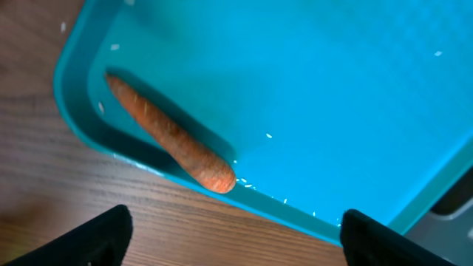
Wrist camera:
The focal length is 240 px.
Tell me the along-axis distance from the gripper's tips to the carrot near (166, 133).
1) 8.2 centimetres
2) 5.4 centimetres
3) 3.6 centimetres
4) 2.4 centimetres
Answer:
1
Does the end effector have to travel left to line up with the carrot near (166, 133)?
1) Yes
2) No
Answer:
1
